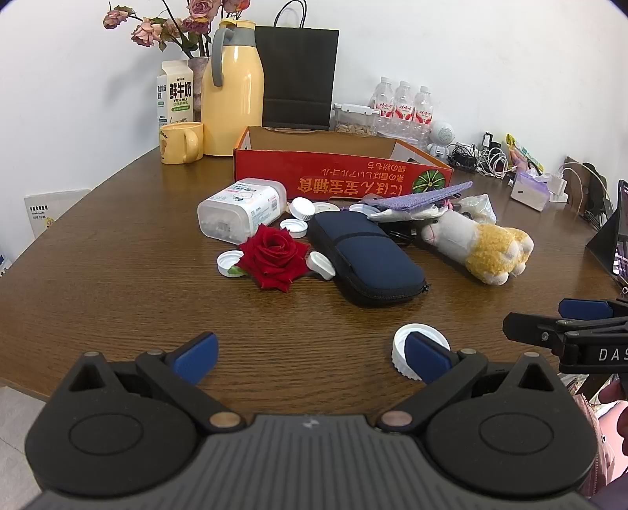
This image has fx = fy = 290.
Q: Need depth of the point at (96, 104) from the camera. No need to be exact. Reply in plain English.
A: The point at (96, 104) appears at a camera distance of 662 millimeters.
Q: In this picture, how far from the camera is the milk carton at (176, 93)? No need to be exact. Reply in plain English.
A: The estimated depth of the milk carton at (176, 93) from the camera is 560 millimeters.
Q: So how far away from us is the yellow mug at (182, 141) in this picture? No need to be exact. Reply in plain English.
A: Measured from the camera, the yellow mug at (182, 141) is 505 millimeters away.
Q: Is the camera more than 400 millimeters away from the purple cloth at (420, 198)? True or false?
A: False.
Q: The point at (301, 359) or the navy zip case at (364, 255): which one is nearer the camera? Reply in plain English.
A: Of the two, the point at (301, 359) and the navy zip case at (364, 255), the one nearest the camera is the point at (301, 359).
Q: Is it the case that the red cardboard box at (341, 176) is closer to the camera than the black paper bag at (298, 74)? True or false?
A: True.
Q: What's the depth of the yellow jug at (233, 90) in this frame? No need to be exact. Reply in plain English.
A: Relative to the camera, the yellow jug at (233, 90) sits at a depth of 512 millimeters.
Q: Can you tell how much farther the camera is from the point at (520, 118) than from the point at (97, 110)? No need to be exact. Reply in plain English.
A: The depth of the point at (520, 118) exceeds that of the point at (97, 110) by 117 millimeters.
